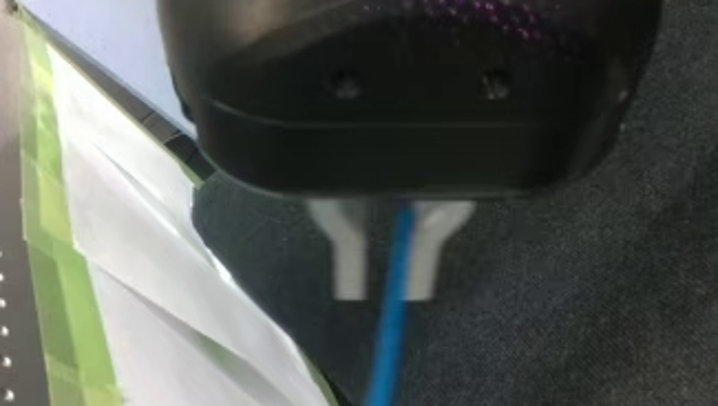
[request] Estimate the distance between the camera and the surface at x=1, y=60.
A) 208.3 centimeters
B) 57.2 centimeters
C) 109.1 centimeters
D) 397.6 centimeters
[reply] B
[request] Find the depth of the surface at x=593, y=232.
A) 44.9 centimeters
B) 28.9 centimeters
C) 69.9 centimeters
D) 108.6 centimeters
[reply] C
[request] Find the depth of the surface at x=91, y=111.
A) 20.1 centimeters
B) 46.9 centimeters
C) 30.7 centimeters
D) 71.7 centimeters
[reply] D
